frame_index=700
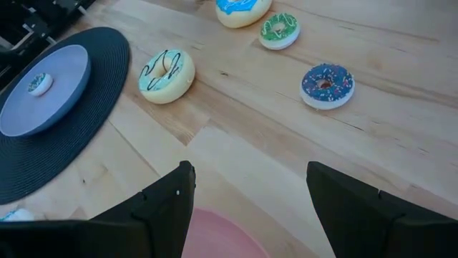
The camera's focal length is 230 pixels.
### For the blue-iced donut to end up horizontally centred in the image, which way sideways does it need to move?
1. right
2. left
2

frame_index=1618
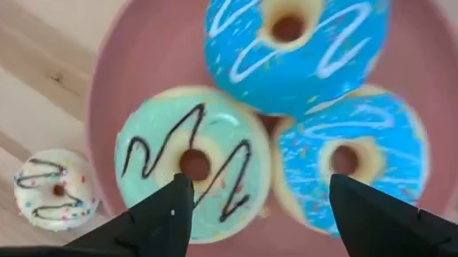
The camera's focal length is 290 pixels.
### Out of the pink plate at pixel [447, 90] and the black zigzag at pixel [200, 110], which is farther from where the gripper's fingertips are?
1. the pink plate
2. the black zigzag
1

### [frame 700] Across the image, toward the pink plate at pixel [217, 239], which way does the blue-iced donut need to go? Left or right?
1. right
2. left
2

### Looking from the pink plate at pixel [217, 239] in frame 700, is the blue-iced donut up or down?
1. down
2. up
2

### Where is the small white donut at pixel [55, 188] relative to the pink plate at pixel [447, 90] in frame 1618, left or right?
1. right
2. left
2

